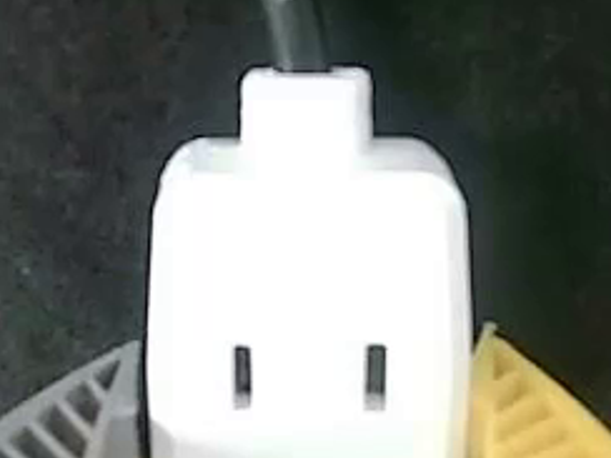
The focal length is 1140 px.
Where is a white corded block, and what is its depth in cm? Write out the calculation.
Position in the image: (311, 239)
Opposite edges: (146, 364), (467, 364)
Span in the image = 467 - 146 = 321 px
True span ≈ 2.9 cm
Depth = focal length * true span / span in the image = 1140 * 2.9 / 321 = 10.3 cm
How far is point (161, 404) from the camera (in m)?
0.104
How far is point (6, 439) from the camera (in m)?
0.105
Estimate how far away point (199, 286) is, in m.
0.101
